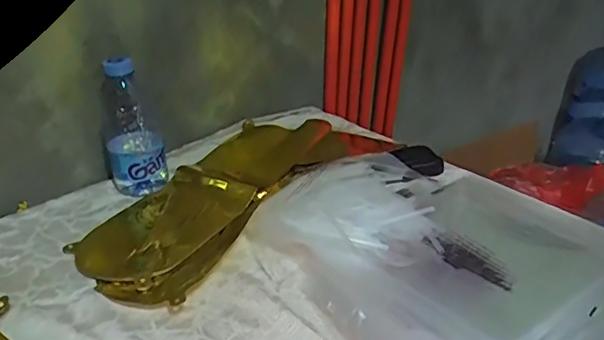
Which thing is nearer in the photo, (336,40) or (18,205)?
(18,205)

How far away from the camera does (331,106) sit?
2.931 feet

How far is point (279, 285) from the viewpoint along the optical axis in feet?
1.572

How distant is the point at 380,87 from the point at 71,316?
70.4 centimetres

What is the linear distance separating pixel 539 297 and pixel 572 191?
0.833 metres

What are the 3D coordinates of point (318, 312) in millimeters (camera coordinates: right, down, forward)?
(15, 126, 446)

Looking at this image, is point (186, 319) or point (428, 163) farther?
point (428, 163)

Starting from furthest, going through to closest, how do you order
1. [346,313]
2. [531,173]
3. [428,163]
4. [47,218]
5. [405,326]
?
[531,173]
[428,163]
[47,218]
[346,313]
[405,326]

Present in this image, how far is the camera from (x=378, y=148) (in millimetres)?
723

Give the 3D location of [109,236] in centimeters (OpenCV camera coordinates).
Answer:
(-21.6, 7.4, 56.2)

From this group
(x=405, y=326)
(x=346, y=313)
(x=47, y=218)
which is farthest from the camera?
(x=47, y=218)

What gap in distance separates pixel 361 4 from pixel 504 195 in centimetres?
44.0

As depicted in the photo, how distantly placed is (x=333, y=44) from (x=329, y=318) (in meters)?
0.529

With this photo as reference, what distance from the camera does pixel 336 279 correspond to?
18.04 inches

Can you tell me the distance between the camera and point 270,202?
1.746ft

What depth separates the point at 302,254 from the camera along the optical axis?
0.501 meters

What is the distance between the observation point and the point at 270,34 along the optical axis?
0.753 m

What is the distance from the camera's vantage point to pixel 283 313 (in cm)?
44.1

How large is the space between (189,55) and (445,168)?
0.365 metres

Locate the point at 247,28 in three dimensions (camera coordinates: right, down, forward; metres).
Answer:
(-0.078, -0.202, 0.717)

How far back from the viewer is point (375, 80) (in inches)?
37.78

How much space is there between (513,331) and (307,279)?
0.603 ft

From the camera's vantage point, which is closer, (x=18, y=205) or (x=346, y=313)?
(x=346, y=313)
